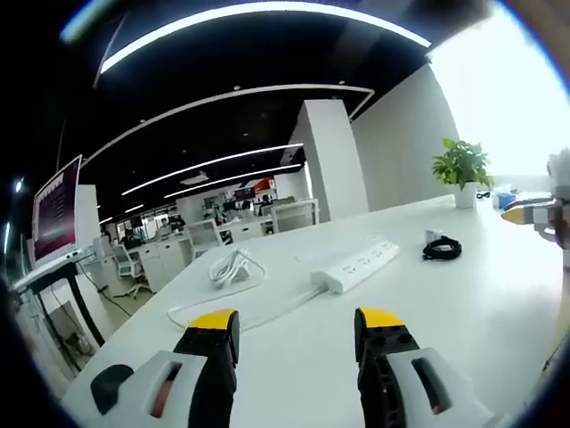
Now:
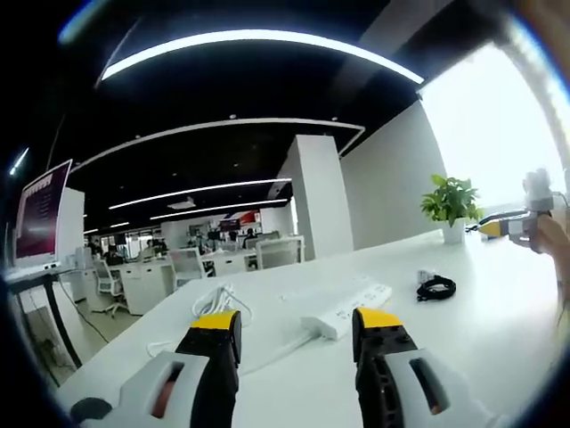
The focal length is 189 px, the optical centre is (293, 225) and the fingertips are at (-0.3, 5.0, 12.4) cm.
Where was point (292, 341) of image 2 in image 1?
[301, 294]
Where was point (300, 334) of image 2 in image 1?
[309, 289]
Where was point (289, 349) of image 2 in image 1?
[297, 303]
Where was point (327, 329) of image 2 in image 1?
[334, 283]
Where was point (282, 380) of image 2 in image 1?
[289, 331]
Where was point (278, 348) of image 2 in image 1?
[287, 302]
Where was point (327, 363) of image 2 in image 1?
[332, 316]
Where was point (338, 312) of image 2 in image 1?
[345, 267]
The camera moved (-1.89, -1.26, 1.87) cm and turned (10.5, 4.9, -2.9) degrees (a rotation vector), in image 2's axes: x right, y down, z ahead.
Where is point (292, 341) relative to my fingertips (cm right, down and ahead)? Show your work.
Same point in image 1: (301, 294)
Lens distortion: significant, but it mostly cancels in the depth
Without the rotation = (301, 294) rotated by (-10.5, -4.9, 2.9) degrees = (280, 337)
Disparity in x = 280 - 292 = -12 px
Pixels from centre = 280 - 293 = -13 px
Depth = (focal length * move right - pixels from centre * move ahead) / disparity = (189 * (-1.89) - (-13) * 1.87) / (-12) = (-357.21 - (-24.31)) / (-12) = -332.9 / (-12) = 27.7 cm
Right of the camera: about -0.2 cm
Down from the camera: about 19.6 cm
Offset = (right, down, depth) - fingertips = (-0.2, 19.6, 27.7) - (-0.3, 5.0, 12.4) = (0.1, 14.6, 15.3) cm
If I closed now, would that point be between the fingertips? no
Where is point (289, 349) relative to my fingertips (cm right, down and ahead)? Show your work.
Same point in image 1: (297, 303)
Lens distortion: too large to triangulate
Depth by eye: about 25.3 cm
Right of the camera: about -0.7 cm
Down from the camera: about 19.8 cm
Offset = (right, down, depth) - fingertips = (-0.7, 19.8, 25.3) - (-0.3, 5.0, 12.4) = (-0.4, 14.8, 12.9) cm
If I closed now, would that point be between the fingertips? no
